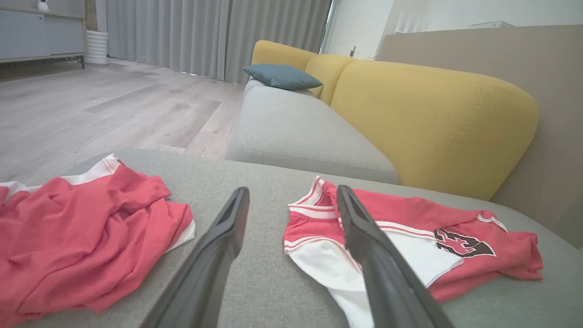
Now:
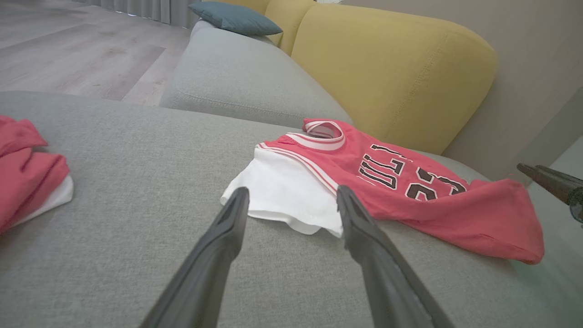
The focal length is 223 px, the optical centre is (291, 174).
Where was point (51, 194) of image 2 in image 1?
[182, 233]
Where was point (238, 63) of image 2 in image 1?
[289, 118]
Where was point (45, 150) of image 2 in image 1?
[169, 198]
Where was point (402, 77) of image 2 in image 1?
[441, 127]
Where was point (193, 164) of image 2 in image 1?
[271, 211]
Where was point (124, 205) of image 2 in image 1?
hidden
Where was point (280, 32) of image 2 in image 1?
[321, 85]
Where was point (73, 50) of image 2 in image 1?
[149, 106]
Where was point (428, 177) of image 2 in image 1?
moved
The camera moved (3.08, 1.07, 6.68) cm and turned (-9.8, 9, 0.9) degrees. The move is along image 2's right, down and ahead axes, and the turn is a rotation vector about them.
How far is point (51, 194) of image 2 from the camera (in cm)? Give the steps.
In image 1: (182, 233)
Lens distortion: too large to triangulate
Depth ≈ 16.4 cm
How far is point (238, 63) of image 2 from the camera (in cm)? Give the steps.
In image 1: (289, 118)
Lens distortion: small
Corrected for the turn = (289, 118) rotated by (9.8, -9, -0.9) degrees = (251, 74)
Disparity in x = 251 - 238 = 13 px
Pixels from centre = 251 - 291 = -40 px
Depth = (focal length * move right - pixels from centre * move ahead) / disparity = (223 * 3.08 - (-40) * 6.68) / 13 = (686.84 - (-267.2)) / 13 = 954.04 / 13 = 73.4 cm
